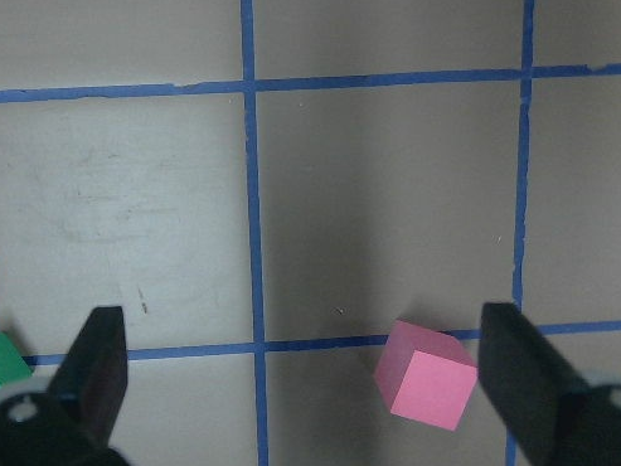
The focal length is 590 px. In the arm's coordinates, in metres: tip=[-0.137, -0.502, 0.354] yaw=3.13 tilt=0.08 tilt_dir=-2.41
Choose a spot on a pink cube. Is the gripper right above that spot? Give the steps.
Pink cube: at (427, 370)
Going straight down, the gripper lands at: (257, 155)
Error right in the picture ≈ 0.138 m
Error up in the picture ≈ -0.178 m
Picture right, in the arm's axes = (cos(yaw), sin(yaw)) = (cos(3.13), sin(3.13)) = (-1.000, 0.012)
Picture up, in the arm's axes = (-sin(yaw), cos(yaw)) = (-0.012, -1.000)
Move = error right × picture right + error up × picture up = 0.138 × (-1.000, 0.012) + (-0.178) × (-0.012, -1.000) = (-0.136, 0.180) m
Goal = tip + move = (-0.137, -0.502) + (-0.136, 0.180) = (-0.273, -0.322) m
Distance to move = √((-0.136)² + 0.180²) = 0.226 m
Lined up (within 0.02 m)? 0.226 ≥ 0.02, so no
